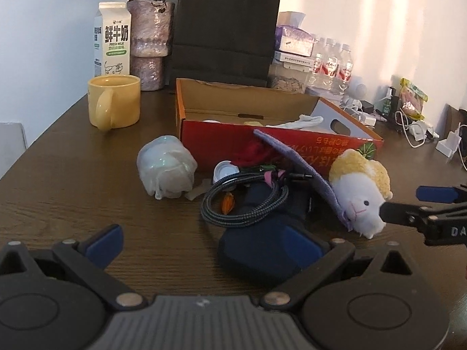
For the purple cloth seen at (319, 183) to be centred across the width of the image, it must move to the left.
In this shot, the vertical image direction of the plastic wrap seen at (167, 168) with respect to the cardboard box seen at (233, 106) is down.
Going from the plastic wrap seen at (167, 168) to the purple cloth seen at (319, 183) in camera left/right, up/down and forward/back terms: 0.15 metres to the right, 0.02 metres down and 0.00 metres back.
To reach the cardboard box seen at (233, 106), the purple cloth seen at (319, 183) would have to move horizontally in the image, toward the left.
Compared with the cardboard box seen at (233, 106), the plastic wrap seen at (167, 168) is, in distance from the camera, closer.
